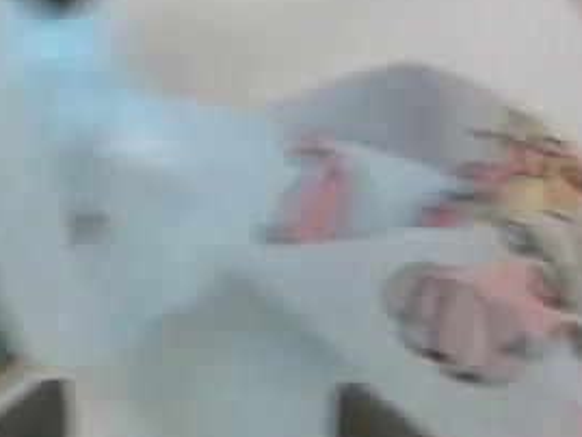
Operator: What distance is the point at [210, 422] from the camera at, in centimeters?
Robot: The depth is 41.6 cm.
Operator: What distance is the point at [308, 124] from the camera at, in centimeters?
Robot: The depth is 50.2 cm.
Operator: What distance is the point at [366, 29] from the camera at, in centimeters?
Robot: The depth is 54.3 cm.
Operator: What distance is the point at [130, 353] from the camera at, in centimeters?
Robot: The depth is 42.0 cm.
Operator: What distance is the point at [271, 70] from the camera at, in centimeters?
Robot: The depth is 51.2 cm.
